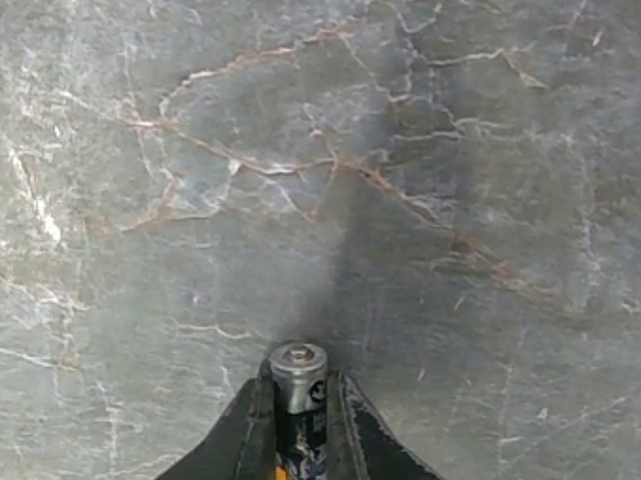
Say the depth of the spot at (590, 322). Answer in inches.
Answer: ~5.7 inches
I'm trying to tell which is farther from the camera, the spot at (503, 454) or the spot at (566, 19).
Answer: the spot at (503, 454)
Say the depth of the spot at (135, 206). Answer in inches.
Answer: ~5.5 inches
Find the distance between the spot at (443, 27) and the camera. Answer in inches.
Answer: ~5.1 inches
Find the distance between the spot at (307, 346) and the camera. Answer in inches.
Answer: ~5.8 inches
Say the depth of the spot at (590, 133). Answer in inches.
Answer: ~5.3 inches
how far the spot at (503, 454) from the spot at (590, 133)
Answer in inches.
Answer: ~2.5 inches
